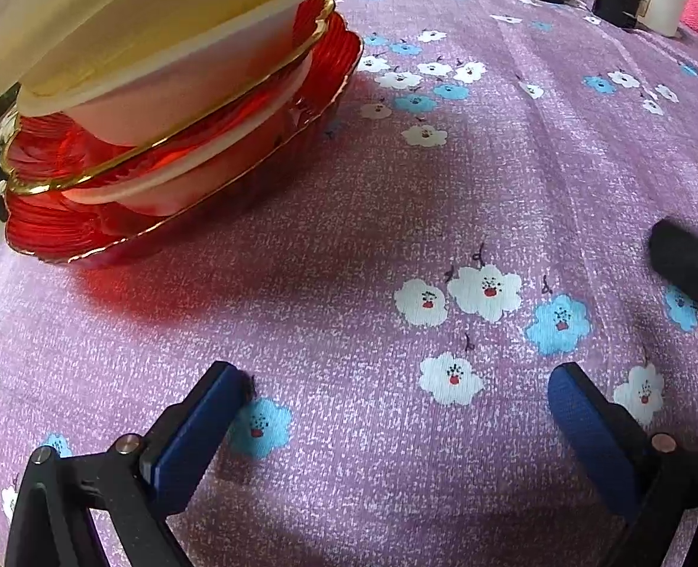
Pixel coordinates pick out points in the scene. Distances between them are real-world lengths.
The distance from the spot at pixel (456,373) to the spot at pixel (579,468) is 2.1 inches.
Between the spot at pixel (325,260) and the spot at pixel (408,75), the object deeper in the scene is the spot at pixel (408,75).
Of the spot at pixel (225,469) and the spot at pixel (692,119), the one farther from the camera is the spot at pixel (692,119).
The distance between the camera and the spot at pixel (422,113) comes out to 6.9 inches.
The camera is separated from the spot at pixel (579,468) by 3.5 inches.
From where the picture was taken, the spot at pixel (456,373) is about 4.4 inches away.
